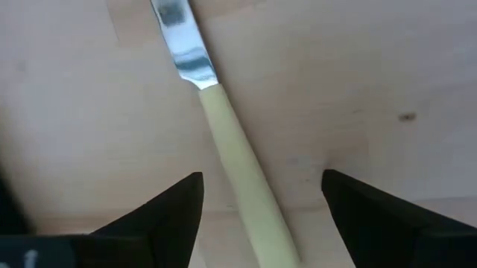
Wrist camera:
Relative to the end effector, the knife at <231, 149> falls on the left.
